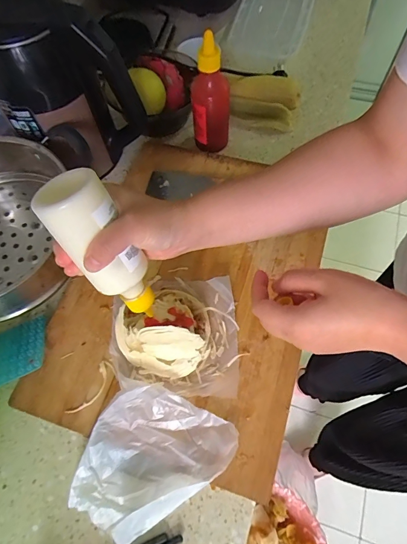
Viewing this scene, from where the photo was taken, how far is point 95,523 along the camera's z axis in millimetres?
361

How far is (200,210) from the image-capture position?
12.83 inches

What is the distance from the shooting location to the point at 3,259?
19.01 inches

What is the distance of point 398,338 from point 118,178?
0.495 meters

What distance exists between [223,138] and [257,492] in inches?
20.00

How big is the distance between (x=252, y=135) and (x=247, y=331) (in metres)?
0.357

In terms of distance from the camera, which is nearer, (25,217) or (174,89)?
(25,217)

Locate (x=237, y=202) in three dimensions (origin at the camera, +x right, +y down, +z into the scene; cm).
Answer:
(3.2, -6.5, 33.2)

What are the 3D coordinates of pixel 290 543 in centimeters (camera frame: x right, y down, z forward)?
(11.1, 35.0, 43.8)

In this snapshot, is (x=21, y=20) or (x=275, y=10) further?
(x=275, y=10)

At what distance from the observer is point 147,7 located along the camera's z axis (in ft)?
2.499

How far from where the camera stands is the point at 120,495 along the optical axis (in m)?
0.366

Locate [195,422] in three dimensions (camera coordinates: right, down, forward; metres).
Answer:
(-0.009, 0.168, 0.383)

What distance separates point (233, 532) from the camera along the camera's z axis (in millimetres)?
359

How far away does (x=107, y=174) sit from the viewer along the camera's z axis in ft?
1.928

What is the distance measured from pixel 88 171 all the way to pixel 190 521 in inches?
14.54

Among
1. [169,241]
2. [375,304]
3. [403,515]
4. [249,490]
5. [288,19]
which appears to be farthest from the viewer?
[403,515]

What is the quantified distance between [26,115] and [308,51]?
0.550 metres

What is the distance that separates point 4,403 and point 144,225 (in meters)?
0.319

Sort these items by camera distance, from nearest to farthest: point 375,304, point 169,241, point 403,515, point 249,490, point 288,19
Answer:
point 375,304 → point 169,241 → point 249,490 → point 288,19 → point 403,515

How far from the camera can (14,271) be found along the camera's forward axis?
47.5 centimetres

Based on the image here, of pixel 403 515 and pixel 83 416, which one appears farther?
pixel 403 515

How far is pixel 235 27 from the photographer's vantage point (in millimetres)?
667
